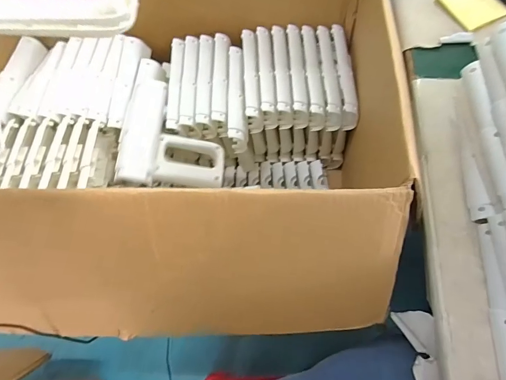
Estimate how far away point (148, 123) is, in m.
0.633
